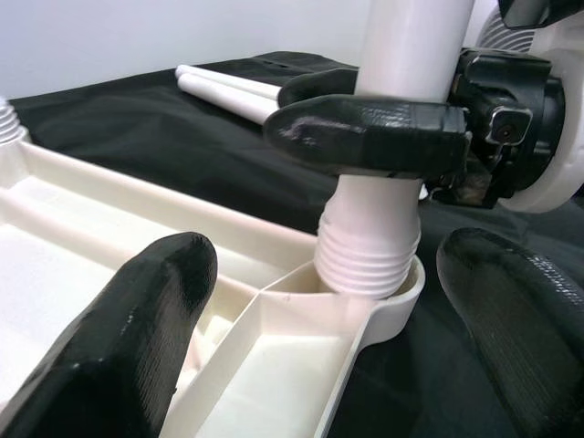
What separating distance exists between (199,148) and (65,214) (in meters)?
0.16

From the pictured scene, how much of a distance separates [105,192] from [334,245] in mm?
194

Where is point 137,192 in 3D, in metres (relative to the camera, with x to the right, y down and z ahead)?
(-0.113, -0.018, 0.263)

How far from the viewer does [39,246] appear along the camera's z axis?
0.804 feet

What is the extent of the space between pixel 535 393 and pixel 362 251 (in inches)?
4.00

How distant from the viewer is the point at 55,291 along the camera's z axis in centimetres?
21.5

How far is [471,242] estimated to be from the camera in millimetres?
89

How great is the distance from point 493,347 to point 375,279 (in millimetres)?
93

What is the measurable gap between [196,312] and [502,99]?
112mm

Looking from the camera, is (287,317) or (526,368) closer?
(526,368)

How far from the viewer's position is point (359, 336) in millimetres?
170

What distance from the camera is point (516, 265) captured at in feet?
0.24

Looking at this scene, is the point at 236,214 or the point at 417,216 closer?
the point at 417,216

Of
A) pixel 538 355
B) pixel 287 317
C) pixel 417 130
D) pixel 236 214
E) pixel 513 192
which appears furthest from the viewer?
pixel 236 214

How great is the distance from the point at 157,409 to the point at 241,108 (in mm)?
414

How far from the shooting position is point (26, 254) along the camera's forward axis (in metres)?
0.24

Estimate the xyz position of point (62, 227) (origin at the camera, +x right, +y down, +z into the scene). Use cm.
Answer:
(-15.7, 0.7, 24.8)

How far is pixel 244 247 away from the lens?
0.24 meters

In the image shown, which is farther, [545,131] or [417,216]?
[417,216]

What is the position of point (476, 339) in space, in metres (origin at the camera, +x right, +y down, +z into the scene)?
(0.041, 0.028, 0.084)

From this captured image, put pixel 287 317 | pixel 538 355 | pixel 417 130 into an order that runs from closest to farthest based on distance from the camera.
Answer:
pixel 538 355 → pixel 417 130 → pixel 287 317

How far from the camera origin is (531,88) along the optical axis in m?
0.12

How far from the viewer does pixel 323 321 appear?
7.09 inches
